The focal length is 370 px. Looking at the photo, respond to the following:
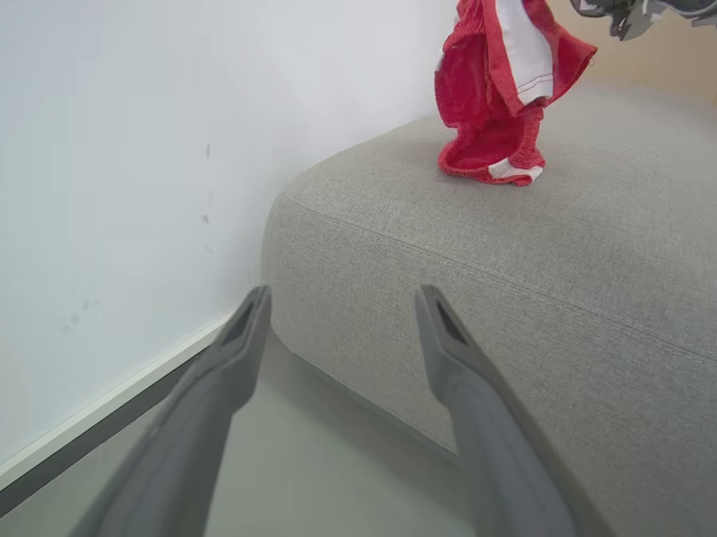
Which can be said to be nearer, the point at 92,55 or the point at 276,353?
the point at 92,55

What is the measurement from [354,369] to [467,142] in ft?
0.920

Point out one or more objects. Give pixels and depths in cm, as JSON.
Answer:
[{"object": "floor", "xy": [311, 462], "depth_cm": 48.0}, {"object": "seat", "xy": [573, 261], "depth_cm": 30.0}, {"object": "red garment", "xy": [498, 96], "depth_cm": 34.4}, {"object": "white wall", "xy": [51, 186], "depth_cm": 35.2}]

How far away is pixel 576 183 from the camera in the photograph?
38.0 centimetres

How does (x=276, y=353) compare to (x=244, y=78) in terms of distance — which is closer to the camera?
(x=244, y=78)

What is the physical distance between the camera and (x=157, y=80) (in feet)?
1.330

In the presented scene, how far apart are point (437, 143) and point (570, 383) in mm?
327

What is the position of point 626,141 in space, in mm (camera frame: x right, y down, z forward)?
(358, -170, 487)

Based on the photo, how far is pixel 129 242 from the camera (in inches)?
17.14

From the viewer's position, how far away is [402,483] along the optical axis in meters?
0.464

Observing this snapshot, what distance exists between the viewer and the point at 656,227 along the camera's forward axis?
32.3cm

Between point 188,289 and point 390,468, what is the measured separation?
38.8 cm

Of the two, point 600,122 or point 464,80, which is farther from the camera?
point 600,122

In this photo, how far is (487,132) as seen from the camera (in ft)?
1.234

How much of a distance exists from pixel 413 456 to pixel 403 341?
0.235 m

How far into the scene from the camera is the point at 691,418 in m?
0.248

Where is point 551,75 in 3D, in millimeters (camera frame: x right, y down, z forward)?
(163, -163, 309)

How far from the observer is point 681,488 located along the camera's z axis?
25.9 cm
